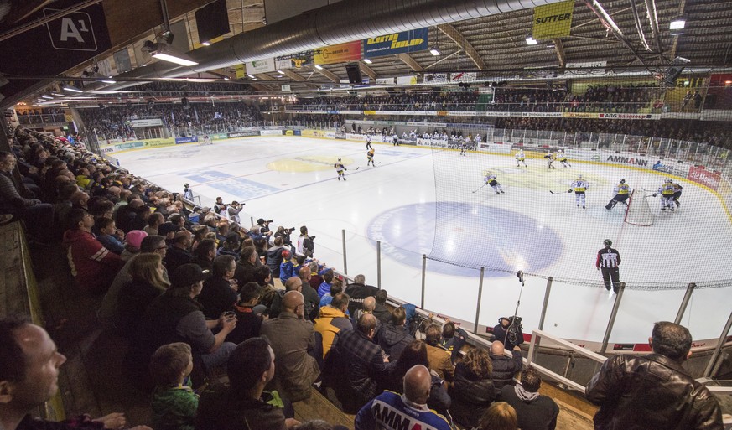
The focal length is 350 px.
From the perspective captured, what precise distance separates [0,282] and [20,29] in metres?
3.10

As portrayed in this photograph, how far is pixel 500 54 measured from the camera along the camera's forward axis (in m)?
21.9

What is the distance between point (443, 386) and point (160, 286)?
7.95 ft

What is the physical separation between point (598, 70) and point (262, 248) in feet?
56.5

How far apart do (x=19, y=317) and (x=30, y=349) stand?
14 centimetres

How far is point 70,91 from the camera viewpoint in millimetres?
15648

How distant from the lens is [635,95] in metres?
22.4

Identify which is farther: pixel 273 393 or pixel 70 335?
pixel 70 335

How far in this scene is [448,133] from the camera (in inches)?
1267

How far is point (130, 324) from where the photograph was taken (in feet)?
8.98

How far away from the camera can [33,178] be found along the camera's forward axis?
8.02 meters

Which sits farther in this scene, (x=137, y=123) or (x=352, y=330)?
(x=137, y=123)

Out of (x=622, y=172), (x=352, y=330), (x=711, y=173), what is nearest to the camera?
(x=352, y=330)

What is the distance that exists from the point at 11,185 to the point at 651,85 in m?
29.2

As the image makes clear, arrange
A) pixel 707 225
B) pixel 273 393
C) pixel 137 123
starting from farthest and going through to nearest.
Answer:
pixel 137 123
pixel 707 225
pixel 273 393

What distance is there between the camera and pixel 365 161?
2466 centimetres

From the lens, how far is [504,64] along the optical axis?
2289cm

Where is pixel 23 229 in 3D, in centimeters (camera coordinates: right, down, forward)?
(-477, 20, 485)

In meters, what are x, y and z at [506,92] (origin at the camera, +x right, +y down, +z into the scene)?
(11.77, -10.23, 29.09)

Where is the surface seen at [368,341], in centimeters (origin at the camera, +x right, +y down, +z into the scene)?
(2, 107, 295)

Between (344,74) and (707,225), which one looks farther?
(344,74)

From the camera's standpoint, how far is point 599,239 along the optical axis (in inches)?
421

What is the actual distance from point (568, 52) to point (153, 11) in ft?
69.1
